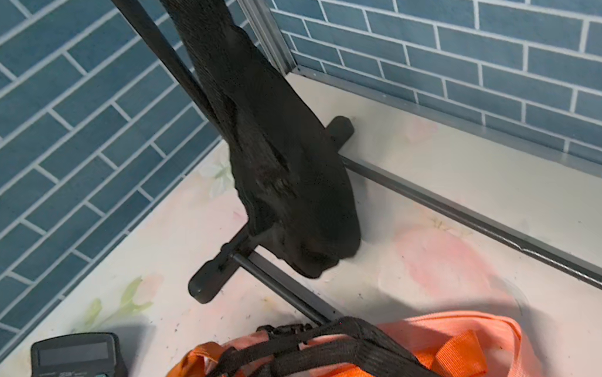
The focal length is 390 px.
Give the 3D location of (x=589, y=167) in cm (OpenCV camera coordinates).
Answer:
(36.2, -2.5, 42.9)

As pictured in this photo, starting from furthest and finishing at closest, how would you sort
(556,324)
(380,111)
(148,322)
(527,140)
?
(380,111) → (148,322) → (527,140) → (556,324)

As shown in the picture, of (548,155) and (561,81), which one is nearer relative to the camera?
(561,81)

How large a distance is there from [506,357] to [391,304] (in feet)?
0.442

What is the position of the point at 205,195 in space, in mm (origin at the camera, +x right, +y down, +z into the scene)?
(-137, 11, 667)

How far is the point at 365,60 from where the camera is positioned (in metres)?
0.645

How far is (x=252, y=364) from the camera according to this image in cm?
40.1

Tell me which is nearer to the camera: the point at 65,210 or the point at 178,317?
the point at 178,317

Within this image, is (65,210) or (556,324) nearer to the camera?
(556,324)

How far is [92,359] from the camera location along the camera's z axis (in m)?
0.532

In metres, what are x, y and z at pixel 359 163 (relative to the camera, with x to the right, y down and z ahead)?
(0.090, -0.033, 0.578)

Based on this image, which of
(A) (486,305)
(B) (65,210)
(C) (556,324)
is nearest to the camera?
(C) (556,324)

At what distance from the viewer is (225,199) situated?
64.5cm

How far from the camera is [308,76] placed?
2.523 feet

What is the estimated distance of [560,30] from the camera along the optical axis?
36.8 centimetres

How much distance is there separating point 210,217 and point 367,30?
350 millimetres

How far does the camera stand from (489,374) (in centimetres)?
34.8

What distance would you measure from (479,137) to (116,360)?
0.522 metres

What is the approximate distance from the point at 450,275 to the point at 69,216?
0.562 metres

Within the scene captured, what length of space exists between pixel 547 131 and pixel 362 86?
33.1cm

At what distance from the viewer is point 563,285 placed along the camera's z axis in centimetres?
36.4

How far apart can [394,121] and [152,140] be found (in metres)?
0.393

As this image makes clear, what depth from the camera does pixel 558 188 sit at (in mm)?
427
